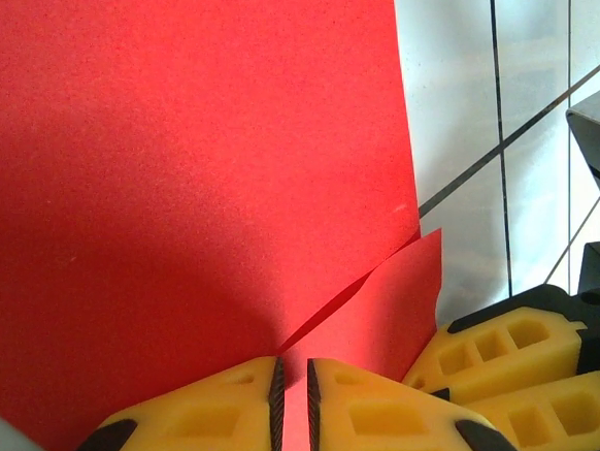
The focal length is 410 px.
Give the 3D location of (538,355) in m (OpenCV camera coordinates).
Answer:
(0.069, 0.038, 0.119)

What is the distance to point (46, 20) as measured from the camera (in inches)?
2.26

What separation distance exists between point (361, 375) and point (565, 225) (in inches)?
9.53

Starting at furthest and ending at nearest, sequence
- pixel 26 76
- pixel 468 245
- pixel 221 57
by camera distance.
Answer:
pixel 468 245 → pixel 221 57 → pixel 26 76

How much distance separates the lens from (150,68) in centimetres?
6.8

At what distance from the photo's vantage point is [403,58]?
0.394 feet

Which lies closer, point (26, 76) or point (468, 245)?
point (26, 76)

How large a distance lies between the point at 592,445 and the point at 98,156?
120 millimetres

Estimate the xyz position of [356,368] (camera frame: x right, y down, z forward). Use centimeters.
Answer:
(1.1, 2.9, 8.2)

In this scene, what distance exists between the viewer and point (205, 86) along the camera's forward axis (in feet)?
0.247

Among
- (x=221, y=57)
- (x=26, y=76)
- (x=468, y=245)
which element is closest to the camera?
(x=26, y=76)

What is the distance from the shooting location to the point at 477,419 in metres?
0.064

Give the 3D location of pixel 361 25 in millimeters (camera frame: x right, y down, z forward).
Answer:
(15, -50, 103)

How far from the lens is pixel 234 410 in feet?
0.223

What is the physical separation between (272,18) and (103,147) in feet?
0.145

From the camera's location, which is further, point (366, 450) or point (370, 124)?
point (370, 124)

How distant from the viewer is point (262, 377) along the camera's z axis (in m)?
0.078

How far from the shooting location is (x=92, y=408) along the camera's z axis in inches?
2.67

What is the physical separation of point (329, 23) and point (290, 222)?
0.156 feet

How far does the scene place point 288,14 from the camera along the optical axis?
3.40 inches

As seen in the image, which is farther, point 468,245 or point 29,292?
point 468,245

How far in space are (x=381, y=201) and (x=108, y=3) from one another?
0.265 ft
